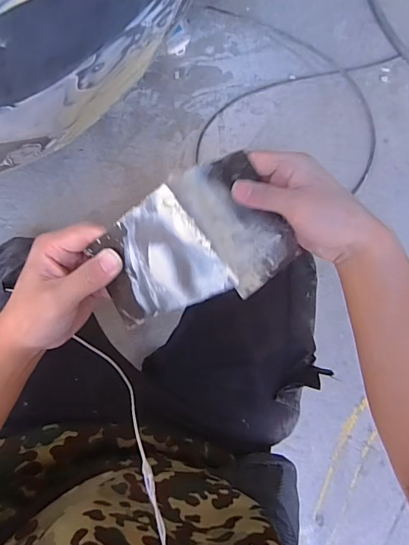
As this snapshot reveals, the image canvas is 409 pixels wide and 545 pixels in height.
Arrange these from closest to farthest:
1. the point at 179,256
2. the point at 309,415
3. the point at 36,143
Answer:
the point at 179,256
the point at 36,143
the point at 309,415

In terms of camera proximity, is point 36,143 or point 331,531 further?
point 331,531

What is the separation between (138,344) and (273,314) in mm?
338

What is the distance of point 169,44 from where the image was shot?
2.662 ft

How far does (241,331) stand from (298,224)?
236 mm

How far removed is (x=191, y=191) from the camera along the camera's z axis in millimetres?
367

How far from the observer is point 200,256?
0.858 ft

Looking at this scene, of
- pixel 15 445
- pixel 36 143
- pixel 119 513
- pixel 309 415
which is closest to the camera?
pixel 119 513

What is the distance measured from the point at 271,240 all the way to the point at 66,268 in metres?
0.20

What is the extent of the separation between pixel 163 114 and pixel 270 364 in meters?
0.54

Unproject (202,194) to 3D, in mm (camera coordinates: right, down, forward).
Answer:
(-5, -69, 372)

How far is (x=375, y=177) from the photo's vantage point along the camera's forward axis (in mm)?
928

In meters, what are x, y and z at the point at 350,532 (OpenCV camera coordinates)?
(0.297, 0.546, 0.939)

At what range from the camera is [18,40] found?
308 millimetres

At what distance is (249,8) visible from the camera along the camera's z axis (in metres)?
0.85

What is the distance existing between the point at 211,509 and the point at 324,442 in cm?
57.9

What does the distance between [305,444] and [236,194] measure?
707 millimetres

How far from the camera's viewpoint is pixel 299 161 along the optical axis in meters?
0.38

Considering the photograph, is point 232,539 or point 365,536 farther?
point 365,536

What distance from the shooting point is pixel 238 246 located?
0.40 metres

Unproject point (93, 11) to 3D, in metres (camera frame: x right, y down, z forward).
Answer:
(-0.094, -0.217, 0.334)

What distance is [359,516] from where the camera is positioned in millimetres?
943
